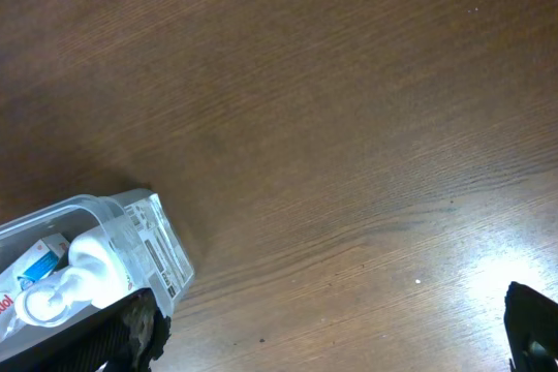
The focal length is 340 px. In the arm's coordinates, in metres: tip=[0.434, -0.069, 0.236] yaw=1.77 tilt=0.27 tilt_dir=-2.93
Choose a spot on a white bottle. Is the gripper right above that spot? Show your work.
White bottle: at (92, 282)
Going straight down, the gripper lands at: (320, 180)
Offset right in the image ≈ -0.167 m
Offset up in the image ≈ -0.062 m
Image right, in the arm's axes = (cos(yaw), sin(yaw)) = (cos(1.77), sin(1.77)) = (-0.198, 0.980)
Image up, in the arm's axes = (-sin(yaw), cos(yaw)) = (-0.980, -0.198)
Move = offset right × image right + offset up × image up = -0.167 × (-0.198, 0.980) + (-0.062) × (-0.980, -0.198) = (0.094, -0.151) m
New position = tip + move = (0.434, -0.069) + (0.094, -0.151) = (0.528, -0.220) m
Length of the move = √(0.094² + (-0.151)²) = 0.178 m
Lined up (within 0.02 m)? 0.178 ≥ 0.02, so no
